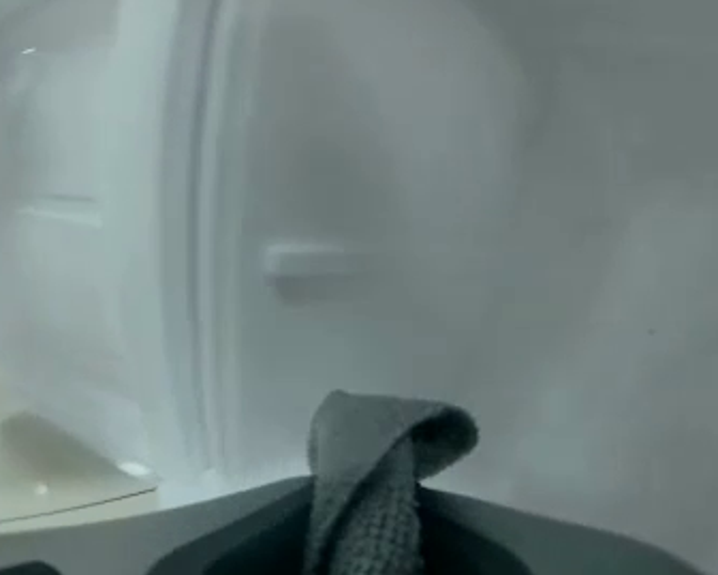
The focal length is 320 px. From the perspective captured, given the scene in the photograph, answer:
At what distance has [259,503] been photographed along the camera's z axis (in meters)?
0.07

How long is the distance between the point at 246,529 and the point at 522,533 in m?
0.06

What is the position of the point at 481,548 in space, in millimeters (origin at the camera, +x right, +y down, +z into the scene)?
(29, 59, 58)

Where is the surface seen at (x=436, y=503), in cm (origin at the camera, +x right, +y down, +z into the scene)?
(2.3, 6.2, 8.0)

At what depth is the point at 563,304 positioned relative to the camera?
166 millimetres

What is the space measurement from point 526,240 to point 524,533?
140 mm

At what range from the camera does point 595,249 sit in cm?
15.9

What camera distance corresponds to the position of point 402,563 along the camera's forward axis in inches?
2.71

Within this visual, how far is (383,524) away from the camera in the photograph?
2.99 inches

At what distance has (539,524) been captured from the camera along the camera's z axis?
6.0cm

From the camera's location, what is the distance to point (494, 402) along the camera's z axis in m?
0.18

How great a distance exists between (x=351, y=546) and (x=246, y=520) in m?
0.03

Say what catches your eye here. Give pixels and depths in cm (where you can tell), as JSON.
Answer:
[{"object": "white inner wall", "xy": [642, 199]}, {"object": "grey knitted cloth", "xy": [372, 541], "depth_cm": 7.2}]

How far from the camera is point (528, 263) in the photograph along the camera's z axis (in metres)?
0.16
